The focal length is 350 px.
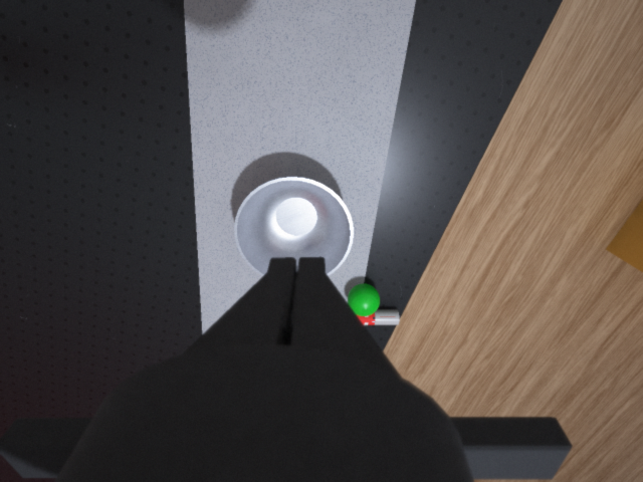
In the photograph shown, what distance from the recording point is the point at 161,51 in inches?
13.99

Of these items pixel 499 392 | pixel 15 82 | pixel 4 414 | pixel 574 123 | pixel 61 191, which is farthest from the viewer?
pixel 499 392

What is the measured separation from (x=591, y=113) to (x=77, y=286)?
130.8 cm

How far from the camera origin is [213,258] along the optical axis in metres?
0.459

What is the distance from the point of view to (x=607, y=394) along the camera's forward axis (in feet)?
5.019

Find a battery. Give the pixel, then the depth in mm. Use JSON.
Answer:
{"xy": [381, 317], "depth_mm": 482}

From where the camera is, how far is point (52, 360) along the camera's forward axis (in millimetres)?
533

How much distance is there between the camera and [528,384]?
58.85 inches

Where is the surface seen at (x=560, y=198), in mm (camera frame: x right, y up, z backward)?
(766, 137, -1130)

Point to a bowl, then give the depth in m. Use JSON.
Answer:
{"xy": [293, 223], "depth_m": 0.435}

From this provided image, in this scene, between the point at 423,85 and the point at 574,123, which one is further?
the point at 574,123

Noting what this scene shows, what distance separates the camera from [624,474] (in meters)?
1.789

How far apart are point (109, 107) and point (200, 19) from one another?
13.7 cm

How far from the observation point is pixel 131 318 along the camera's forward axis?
19.70 inches

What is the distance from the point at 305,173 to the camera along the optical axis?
0.412 metres

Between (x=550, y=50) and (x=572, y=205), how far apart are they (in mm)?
484

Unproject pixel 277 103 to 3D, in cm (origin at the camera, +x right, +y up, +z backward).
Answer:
(-4.7, 14.7, -37.8)

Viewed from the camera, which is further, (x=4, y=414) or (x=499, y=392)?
(x=499, y=392)

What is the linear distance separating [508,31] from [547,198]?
94.6 centimetres

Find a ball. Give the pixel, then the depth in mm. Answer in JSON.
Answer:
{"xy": [364, 299], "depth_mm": 445}
